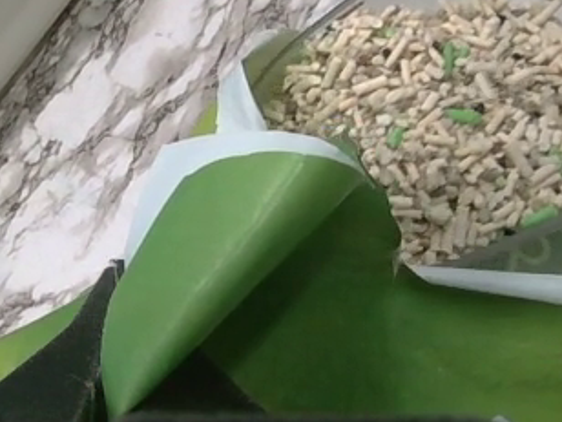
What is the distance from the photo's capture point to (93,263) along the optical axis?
0.371 metres

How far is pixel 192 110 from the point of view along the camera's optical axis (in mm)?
371

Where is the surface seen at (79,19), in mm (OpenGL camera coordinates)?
(-122, 117, -420)

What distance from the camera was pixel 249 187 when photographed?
0.089 m

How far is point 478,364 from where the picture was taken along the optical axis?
13.7 centimetres

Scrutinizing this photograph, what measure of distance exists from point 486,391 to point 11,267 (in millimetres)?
318

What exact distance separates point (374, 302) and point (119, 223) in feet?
0.860

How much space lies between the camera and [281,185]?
88 millimetres

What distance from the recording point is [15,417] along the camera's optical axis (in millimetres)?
73

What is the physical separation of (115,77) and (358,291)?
0.306 meters

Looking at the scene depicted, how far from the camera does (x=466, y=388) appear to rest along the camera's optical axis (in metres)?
0.138

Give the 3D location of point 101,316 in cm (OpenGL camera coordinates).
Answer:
(-2.9, -1.7, -11.1)

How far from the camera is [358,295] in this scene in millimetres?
125

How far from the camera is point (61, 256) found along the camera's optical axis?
382mm

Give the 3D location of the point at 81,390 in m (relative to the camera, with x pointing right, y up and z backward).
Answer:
(-0.024, -0.021, -0.083)
